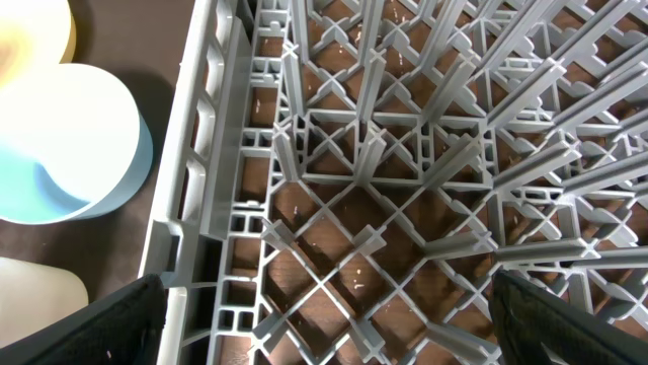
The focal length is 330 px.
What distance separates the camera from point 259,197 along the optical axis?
0.842 ft

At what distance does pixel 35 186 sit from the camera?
25.1 centimetres

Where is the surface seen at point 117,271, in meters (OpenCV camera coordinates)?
(-0.151, 0.067, 0.243)

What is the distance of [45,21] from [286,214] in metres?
0.288

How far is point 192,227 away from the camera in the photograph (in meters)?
0.185

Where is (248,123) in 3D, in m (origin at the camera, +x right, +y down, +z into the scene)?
(-0.059, -0.047, 0.270)

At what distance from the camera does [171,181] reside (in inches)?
6.35

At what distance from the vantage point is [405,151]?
249 mm

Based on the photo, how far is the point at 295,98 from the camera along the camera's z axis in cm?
23.3

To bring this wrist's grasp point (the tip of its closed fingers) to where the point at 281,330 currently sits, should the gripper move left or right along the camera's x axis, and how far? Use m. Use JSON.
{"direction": "left", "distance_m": 0.026}

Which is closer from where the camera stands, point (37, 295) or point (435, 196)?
point (37, 295)

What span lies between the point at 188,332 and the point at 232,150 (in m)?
0.120

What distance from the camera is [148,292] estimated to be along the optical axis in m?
0.087

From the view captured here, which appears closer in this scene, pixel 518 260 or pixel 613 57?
pixel 518 260

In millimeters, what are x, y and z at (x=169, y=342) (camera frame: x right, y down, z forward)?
(-80, 85, 173)

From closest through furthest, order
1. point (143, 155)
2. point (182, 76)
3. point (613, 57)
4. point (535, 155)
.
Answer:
1. point (182, 76)
2. point (535, 155)
3. point (143, 155)
4. point (613, 57)

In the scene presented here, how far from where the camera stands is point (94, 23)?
305mm

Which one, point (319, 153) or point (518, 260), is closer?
point (518, 260)

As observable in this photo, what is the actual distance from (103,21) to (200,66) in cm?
20.2

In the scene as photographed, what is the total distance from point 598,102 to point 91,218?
1.237 ft

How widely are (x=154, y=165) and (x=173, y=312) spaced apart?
136 millimetres

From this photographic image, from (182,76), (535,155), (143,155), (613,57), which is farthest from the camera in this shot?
(613,57)

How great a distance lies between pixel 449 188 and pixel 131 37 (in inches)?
12.22

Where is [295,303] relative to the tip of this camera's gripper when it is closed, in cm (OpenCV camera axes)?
(-1.8, 5.2, 13.8)

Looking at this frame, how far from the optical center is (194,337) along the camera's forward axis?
0.638 ft

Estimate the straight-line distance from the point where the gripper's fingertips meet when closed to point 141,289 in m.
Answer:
0.048

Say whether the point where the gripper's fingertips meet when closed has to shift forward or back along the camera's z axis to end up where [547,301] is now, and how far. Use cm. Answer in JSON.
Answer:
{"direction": "back", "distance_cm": 2.2}
